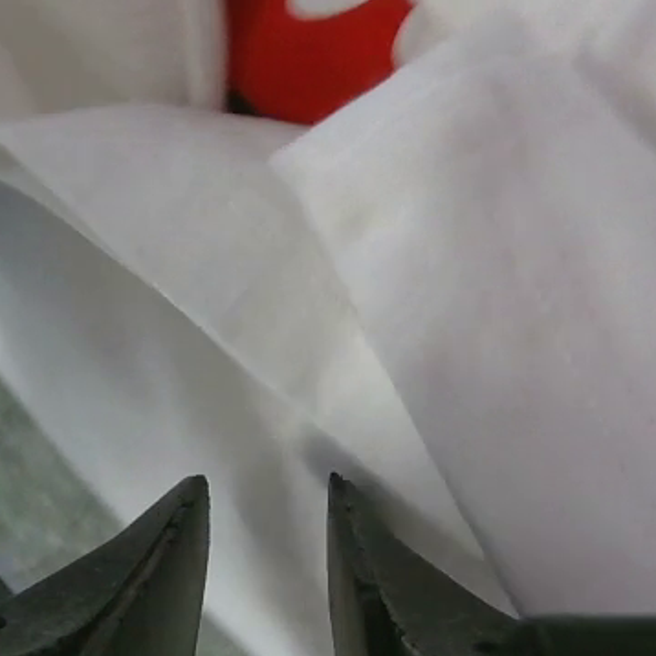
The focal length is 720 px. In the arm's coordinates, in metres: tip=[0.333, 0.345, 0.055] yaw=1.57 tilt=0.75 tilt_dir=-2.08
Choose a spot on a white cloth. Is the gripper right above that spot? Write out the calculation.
White cloth: pixel (589, 228)
Spot straight below the gripper: (329, 446)
Error right in the picture ~ 0.053 m
Error up in the picture ~ 0.065 m
Picture right, in the arm's axes = (cos(yaw), sin(yaw)) = (cos(1.57), sin(1.57)) = (0.001, 1.000)
Picture up, in the arm's axes = (-sin(yaw), cos(yaw)) = (-1.000, 0.001)
Move = error right * picture right + error up * picture up = 0.053 * (0.001, 1.000) + 0.065 * (-1.000, 0.001) = (-0.065, 0.053) m
Target = tip + move = (0.333, 0.345) + (-0.065, 0.053) = (0.268, 0.398) m
Length of the move = sqrt((-0.065)**2 + 0.053**2) = 0.084 m
Lined up (within 0.02 m)? 0.084 >= 0.02, so no
